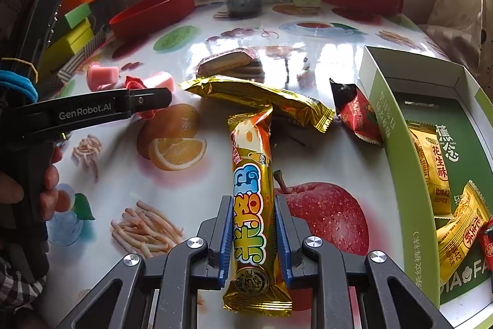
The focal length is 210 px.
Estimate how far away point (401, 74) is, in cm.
17.3
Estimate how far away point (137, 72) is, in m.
0.26
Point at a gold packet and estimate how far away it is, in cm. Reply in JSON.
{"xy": [303, 110], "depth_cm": 14.6}
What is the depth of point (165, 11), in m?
0.34
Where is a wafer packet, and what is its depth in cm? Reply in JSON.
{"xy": [423, 133], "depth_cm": 12.0}
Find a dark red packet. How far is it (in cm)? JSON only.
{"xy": [354, 110], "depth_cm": 13.7}
